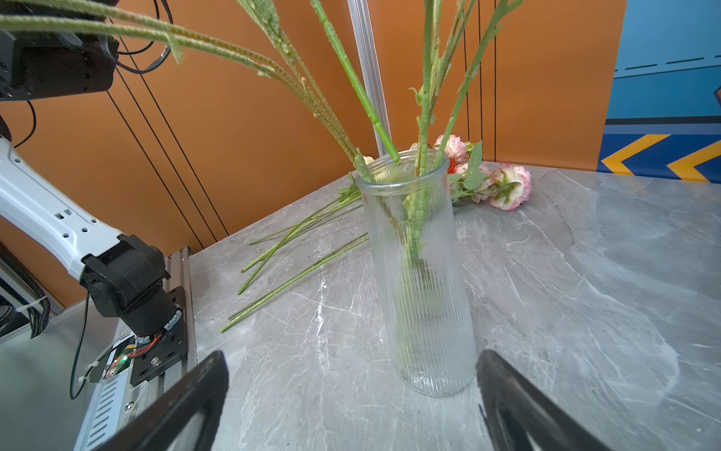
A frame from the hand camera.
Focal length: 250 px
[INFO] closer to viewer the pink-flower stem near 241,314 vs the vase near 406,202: vase
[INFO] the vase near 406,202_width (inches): 2.7
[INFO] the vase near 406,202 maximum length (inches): 8.2
